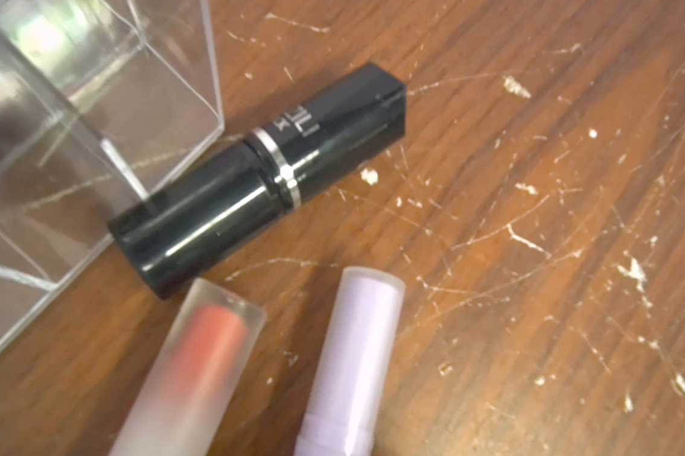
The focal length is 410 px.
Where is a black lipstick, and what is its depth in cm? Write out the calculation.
Pixel: (202, 216)
Endpoints: (131, 264), (402, 83)
Size in pixels = √((402 - 131)² + (264 - 83)²) = 326 px
Physical size ≈ 7.7 cm
Distance from the camera = focal length · physical size / size in pixels = 410 · 7.7 / 326 = 9.7 cm
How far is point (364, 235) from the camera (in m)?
0.119
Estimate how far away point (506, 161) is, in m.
0.131
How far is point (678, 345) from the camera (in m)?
0.135
